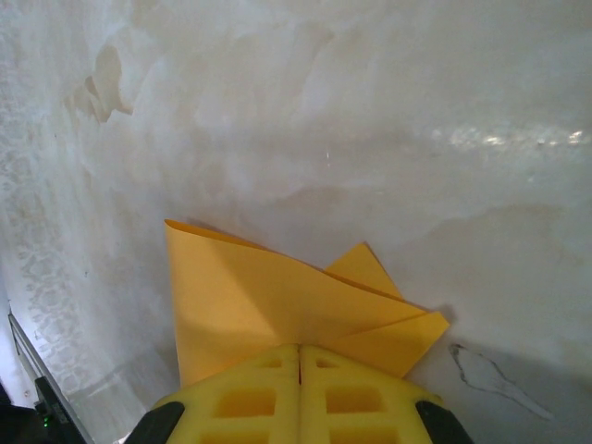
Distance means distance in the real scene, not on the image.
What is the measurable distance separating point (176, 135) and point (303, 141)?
0.055 m

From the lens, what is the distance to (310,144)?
79 mm

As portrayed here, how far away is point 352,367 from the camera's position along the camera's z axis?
7.6 centimetres

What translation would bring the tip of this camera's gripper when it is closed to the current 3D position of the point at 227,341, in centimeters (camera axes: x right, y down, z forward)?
(-2.2, 0.0, 1.7)

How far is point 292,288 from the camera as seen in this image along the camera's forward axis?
87mm

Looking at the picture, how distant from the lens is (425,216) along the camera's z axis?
0.210ft

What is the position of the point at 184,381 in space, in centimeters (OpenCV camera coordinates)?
(-4.2, 5.8, 13.5)

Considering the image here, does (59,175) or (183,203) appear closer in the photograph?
(183,203)

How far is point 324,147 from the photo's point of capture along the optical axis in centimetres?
7.6

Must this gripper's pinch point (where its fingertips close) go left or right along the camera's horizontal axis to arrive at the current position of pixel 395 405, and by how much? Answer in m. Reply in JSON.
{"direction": "right", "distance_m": 0.017}

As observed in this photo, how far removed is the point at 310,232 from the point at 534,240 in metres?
0.044

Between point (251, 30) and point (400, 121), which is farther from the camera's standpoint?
point (251, 30)

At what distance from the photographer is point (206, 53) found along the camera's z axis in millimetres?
97

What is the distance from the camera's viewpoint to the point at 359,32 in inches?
2.57

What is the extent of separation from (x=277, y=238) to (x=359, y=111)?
38 mm

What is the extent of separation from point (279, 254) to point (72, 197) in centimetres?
17.7

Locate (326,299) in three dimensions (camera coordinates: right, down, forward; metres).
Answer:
(0.007, 0.016, 0.081)

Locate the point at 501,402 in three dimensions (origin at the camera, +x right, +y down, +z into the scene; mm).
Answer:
(35, 30, 61)

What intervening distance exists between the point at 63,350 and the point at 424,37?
0.391m

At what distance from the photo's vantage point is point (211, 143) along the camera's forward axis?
4.09 inches

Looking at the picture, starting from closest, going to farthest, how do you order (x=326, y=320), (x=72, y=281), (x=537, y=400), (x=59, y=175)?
(x=537, y=400)
(x=326, y=320)
(x=59, y=175)
(x=72, y=281)

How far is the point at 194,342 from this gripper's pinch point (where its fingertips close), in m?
0.047

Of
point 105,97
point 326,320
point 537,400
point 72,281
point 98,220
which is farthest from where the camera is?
point 72,281

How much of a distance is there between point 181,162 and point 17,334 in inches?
25.00

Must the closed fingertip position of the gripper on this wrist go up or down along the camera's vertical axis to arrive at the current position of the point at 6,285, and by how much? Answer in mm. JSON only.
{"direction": "down", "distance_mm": 52}

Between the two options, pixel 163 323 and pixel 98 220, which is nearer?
pixel 163 323

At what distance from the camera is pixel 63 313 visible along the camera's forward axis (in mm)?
300
